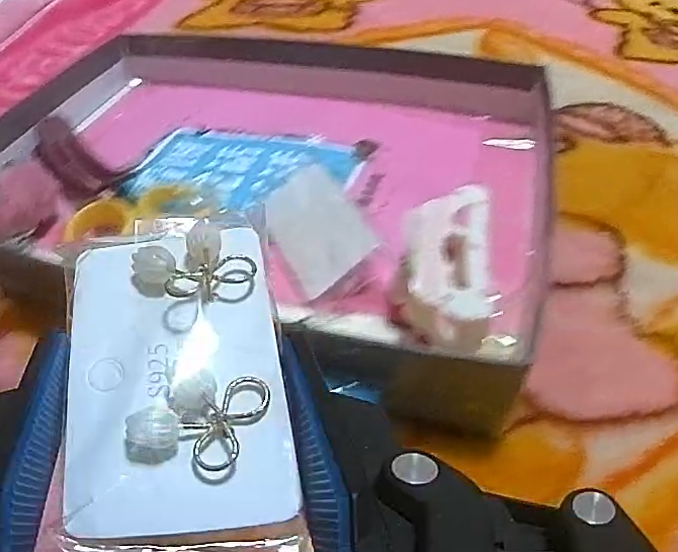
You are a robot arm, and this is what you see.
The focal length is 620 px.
Range to the point at [353, 495] (centimetres)? A rough figure will do. Use a full sentence.
=> The point at [353, 495] lies at roughly 8 cm from the camera.
How far away does the point at [641, 124] sit from the point where this was shot (centimetres)? A rough figure will do. Use a full sentence.
=> The point at [641, 124] has a depth from the camera of 37 cm.
How much greater is the camera distance to the point at [76, 165] than to the point at [551, 535] (centimetres)? A rough figure will do. Use a full sentence.
=> Seen from the camera, the point at [76, 165] lies further off than the point at [551, 535] by about 24 cm.
Estimate depth: the point at [62, 439]. I need it in centimetres. A rough figure will do. Use a full sentence.
=> By my estimate, the point at [62, 439] is 10 cm from the camera.
Is the camera more than 16 cm away from the point at [61, 468]?
=> No.
Need depth of the point at [156, 377] from the camera. I need it in centimetres. A rough figure will do. Use a full sentence.
=> Along the camera's viewing axis, the point at [156, 377] is 10 cm out.
